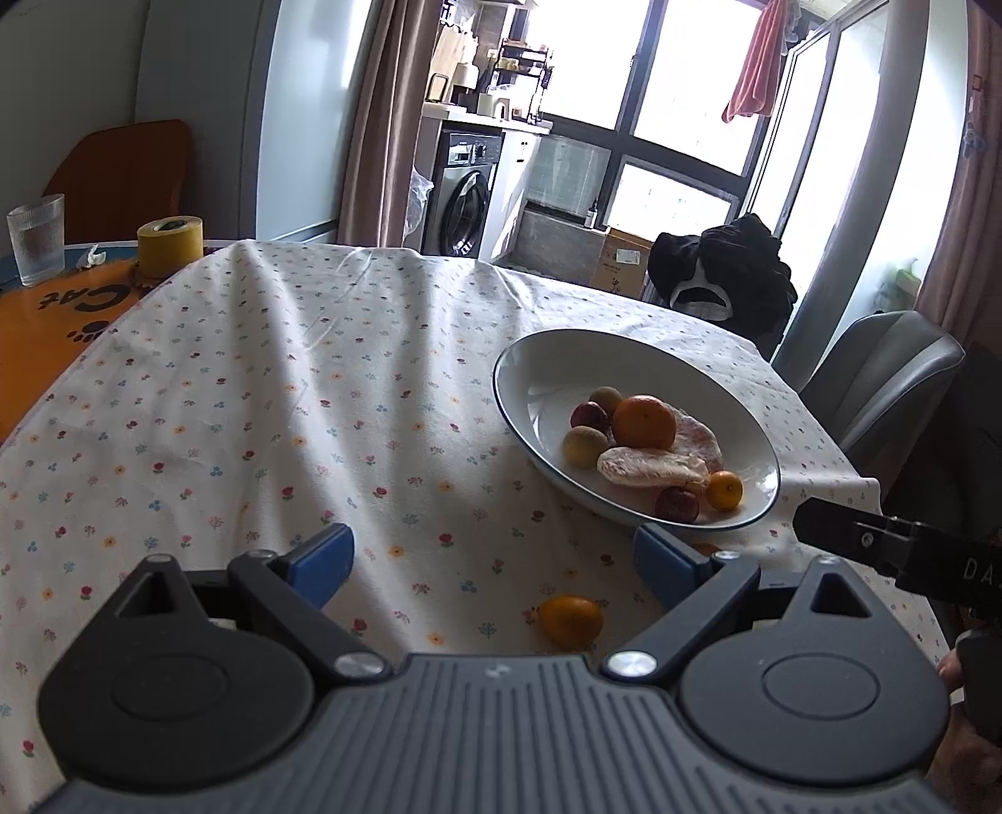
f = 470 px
width of the round brown-green fruit @ <582, 444> in scene: 2.4 cm.
camera depth of the round brown-green fruit @ <582, 444>: 27.5 cm.
dist the round brown-green fruit @ <582, 444> to the yellow tape roll @ <168, 241>: 46.0 cm.
